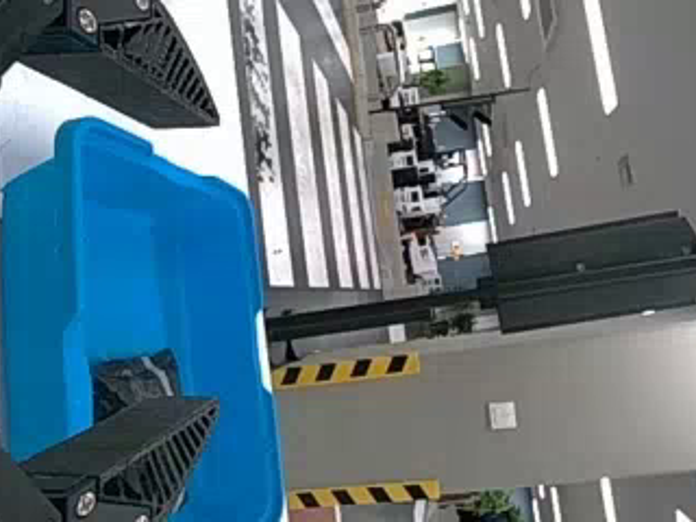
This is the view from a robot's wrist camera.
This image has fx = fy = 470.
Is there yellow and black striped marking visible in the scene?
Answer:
Yes, yellow and black striped bands are visible on the pale wall or pillar.
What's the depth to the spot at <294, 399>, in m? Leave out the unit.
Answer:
2.52
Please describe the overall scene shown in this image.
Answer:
The image, which appears rotated onto its side, shows two black gripper fingers beside a blue plastic bin containing a dark, shiny item. Beyond the bin is a spacious indoor area with a striped floor, pale walls and rows of ceiling lights. Various pieces of equipment and some green plants are visible in the background.
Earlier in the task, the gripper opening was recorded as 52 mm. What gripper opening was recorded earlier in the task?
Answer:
The recorded gripper opening was 52 mm.
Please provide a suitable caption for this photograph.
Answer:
A robotic gripper is positioned over a blue bin in a large indoor workspace.
